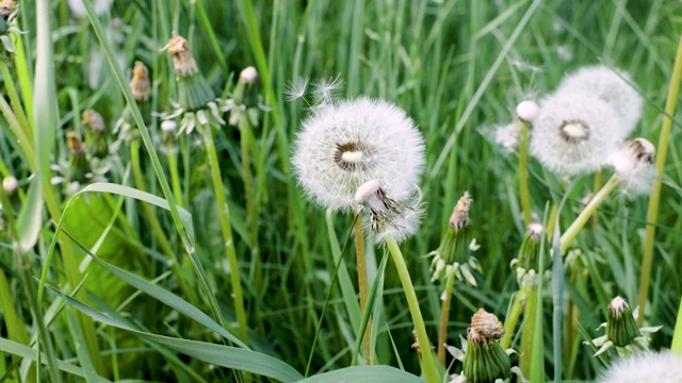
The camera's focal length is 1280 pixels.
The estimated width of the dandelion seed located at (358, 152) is five centimetres.
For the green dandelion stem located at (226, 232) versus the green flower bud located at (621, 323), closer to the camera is the green flower bud.
